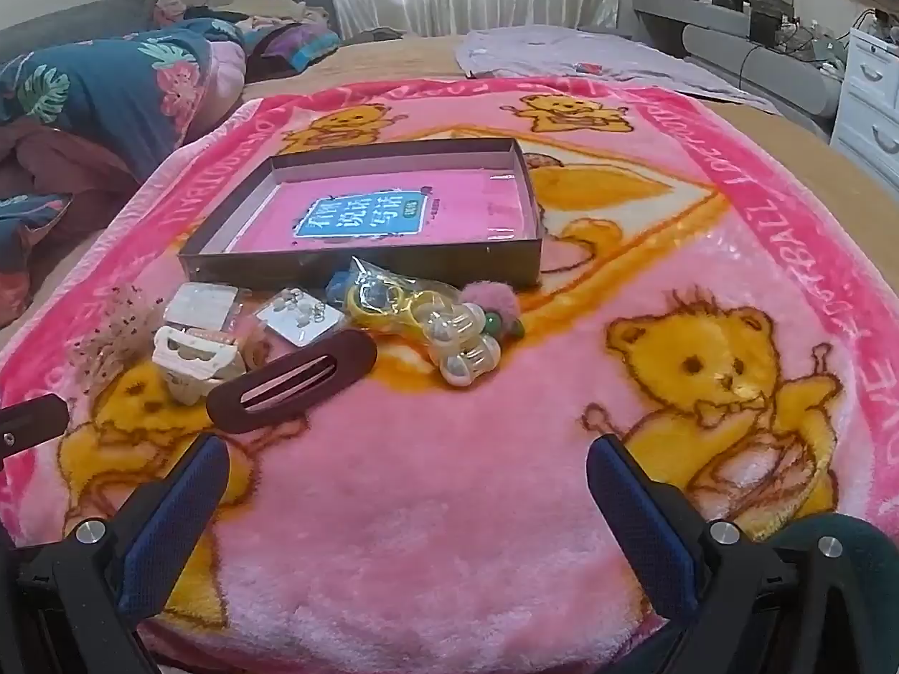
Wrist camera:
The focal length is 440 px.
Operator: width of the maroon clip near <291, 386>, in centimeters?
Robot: 3.6 cm.
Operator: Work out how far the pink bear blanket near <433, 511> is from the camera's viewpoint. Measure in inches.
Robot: 8.0 in.
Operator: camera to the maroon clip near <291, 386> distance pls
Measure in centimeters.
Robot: 24.4 cm.
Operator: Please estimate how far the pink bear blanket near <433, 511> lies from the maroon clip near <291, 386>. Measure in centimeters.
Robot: 10.6 cm.
